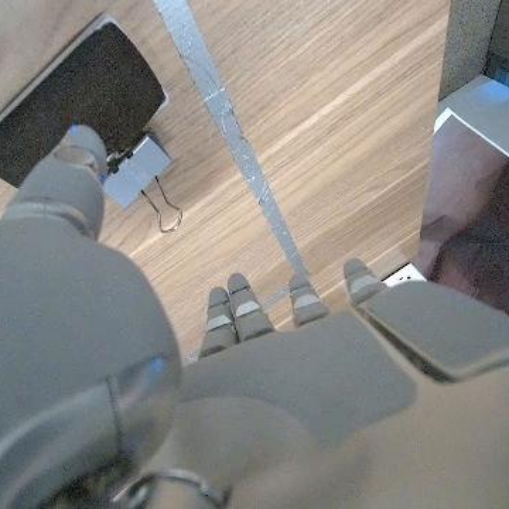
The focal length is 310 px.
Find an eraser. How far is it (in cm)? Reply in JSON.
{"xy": [72, 103], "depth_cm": 18.4}
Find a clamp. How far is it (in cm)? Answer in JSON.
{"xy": [137, 167], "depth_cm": 22.6}
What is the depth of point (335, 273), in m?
0.540
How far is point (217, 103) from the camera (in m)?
0.252
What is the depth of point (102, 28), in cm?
17.3
